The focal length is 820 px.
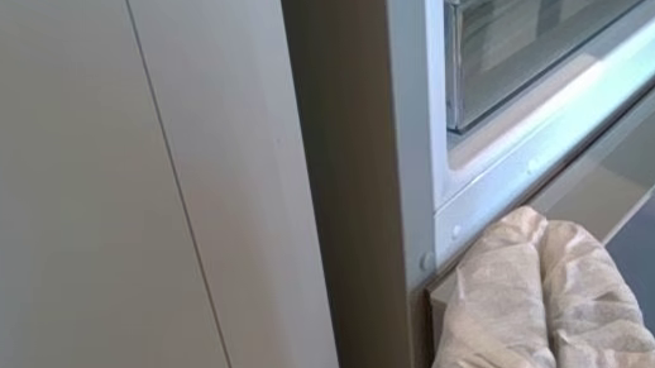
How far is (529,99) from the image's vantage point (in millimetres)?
496

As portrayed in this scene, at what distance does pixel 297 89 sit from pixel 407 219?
0.256ft

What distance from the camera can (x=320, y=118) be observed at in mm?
380

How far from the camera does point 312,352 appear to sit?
385 mm

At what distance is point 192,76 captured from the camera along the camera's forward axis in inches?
11.34

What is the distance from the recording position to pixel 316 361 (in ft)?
1.276

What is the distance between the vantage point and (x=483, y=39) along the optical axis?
0.476 metres

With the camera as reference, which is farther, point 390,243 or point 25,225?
point 390,243

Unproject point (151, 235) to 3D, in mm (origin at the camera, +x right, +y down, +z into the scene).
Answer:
(-61, 19, 305)

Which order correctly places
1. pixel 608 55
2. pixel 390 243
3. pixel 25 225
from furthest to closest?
1. pixel 608 55
2. pixel 390 243
3. pixel 25 225

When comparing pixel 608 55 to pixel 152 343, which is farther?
pixel 608 55

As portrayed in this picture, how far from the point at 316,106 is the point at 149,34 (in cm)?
11.6

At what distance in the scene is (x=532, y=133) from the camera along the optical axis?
492mm

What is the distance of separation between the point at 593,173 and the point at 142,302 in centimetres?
31.1

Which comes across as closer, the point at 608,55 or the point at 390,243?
the point at 390,243

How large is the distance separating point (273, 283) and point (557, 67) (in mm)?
264

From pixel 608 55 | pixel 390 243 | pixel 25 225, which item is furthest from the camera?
pixel 608 55

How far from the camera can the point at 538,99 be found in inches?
19.68

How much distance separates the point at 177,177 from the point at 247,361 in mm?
99

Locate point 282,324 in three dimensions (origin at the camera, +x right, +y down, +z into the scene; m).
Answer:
(-0.019, 0.061, 0.365)

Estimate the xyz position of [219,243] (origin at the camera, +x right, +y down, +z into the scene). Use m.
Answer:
(-0.040, 0.023, 0.324)

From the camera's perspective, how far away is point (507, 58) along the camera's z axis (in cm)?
49.5

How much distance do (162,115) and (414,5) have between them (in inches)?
4.66
